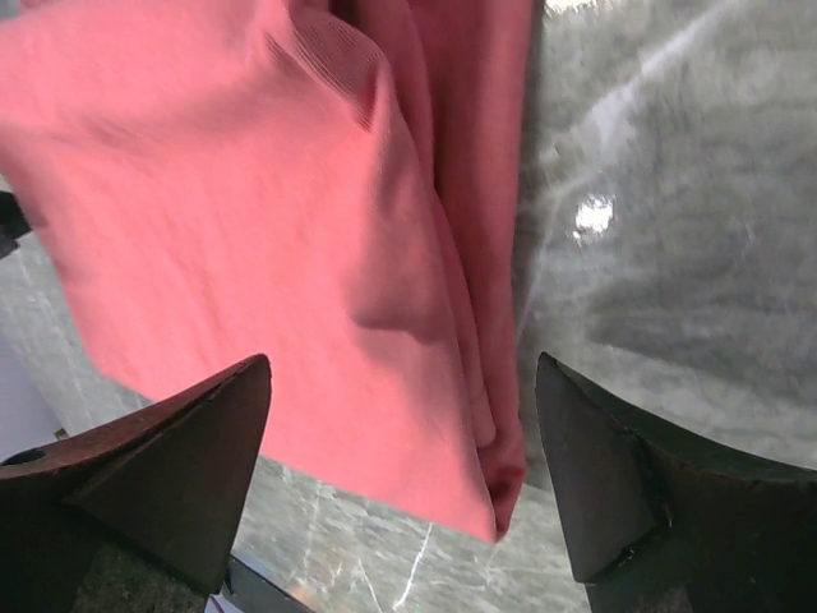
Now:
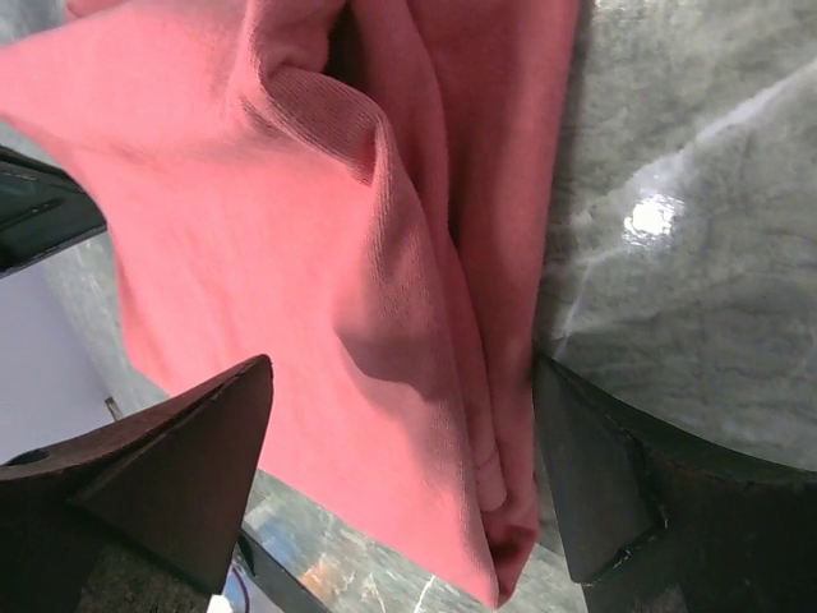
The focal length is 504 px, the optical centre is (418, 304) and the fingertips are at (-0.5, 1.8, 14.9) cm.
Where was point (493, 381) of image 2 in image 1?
[478, 316]
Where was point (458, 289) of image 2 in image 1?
[445, 227]
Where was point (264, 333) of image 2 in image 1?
[251, 308]
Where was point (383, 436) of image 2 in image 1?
[378, 384]
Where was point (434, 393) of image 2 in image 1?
[428, 331]
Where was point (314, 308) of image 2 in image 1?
[304, 272]
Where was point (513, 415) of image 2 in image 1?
[499, 348]
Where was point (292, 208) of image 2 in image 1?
[283, 170]
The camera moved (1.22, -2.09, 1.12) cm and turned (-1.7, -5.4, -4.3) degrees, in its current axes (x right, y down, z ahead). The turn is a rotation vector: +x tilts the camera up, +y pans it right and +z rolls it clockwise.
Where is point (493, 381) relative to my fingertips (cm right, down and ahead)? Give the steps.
Same point in image 1: (478, 316)
Lens distortion: small
Corrected for the turn = (478, 316) rotated by (1.7, 5.4, 4.3) degrees = (526, 307)
Parallax in y = 307 − 381 = -74 px
Pixels from centre = 307 − 304 = 3 px
Depth = (focal length × move down − pixels from centre × move ahead) ÷ parallax = (504 × (-2.09) − 3 × 1.12) ÷ (-74) = (-1053.36 − 3.36) ÷ (-74) = -1056.72 ÷ (-74) = 14.3 cm
Right of the camera = (x − centre x) × depth ÷ focal length = (493 − 418) × 14.3 ÷ 504 = 2.1 cm
Down from the camera = (y − centre y) × depth ÷ focal length = (381 − 304) × 14.3 ÷ 504 = 2.2 cm
From the fingertips = (right, down, depth) − fingertips = (2.1, 2.2, 14.3) − (-0.5, 1.8, 14.9) = (2.6, 0.4, -0.6) cm
Would the fingertips close on that exact spot? maybe
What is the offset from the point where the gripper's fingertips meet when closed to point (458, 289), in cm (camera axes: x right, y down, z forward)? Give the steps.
Same point in image 1: (445, 227)
Lens distortion: small
Corrected for the turn = (445, 227) rotated by (1.7, 5.4, 4.3) degrees = (500, 215)
Parallax in y = 215 − 289 = -74 px
Pixels from centre = 215 − 304 = -89 px
Depth = (focal length × move down − pixels from centre × move ahead) ÷ parallax = (504 × (-2.09) − (-89) × 1.12) ÷ (-74) = (-1053.36 − (-99.68)) ÷ (-74) = -953.68 ÷ (-74) = 12.9 cm
Right of the camera = (x − centre x) × depth ÷ focal length = (458 − 418) × 12.9 ÷ 504 = 1.0 cm
Down from the camera = (y − centre y) × depth ÷ focal length = (289 − 304) × 12.9 ÷ 504 = -0.4 cm
From the fingertips = (right, down, depth) − fingertips = (1.0, -0.4, 12.9) − (-0.5, 1.8, 14.9) = (1.5, -2.2, -2.0) cm
Would the fingertips close on that exact spot? no
